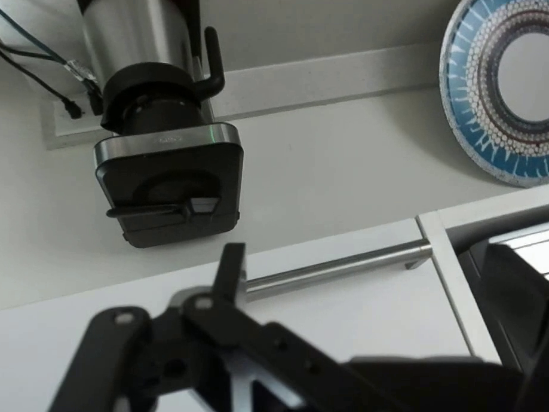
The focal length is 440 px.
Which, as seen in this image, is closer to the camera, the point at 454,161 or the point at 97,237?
the point at 97,237

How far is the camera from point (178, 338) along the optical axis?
4.40 inches

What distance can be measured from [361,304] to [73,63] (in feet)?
2.040

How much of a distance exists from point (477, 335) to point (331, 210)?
469 millimetres

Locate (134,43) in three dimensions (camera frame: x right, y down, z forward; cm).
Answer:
(-19.0, -22.0, 60.2)

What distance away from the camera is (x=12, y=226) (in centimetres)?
74.4

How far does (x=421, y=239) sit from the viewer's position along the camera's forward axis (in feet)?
1.182

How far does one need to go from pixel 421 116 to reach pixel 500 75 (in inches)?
6.28

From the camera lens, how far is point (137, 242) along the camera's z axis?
683mm

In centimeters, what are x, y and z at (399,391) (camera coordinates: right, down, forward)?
(2.4, 3.6, 8.5)

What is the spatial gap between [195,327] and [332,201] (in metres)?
0.720

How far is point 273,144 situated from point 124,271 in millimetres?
356

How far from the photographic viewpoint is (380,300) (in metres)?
0.360

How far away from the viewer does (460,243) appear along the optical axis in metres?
0.426

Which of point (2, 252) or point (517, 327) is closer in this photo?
point (517, 327)

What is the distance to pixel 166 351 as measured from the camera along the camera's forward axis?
0.112 meters

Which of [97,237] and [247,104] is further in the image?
[247,104]

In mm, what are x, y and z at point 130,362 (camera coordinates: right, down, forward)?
(-31, 34, 94)

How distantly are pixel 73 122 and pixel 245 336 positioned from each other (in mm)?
817

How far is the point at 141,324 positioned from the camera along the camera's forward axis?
10.5cm

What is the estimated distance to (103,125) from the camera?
61.7cm

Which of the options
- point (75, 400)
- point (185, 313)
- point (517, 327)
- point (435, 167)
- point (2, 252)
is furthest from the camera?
point (435, 167)

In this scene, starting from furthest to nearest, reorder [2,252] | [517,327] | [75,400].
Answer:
[2,252] → [517,327] → [75,400]
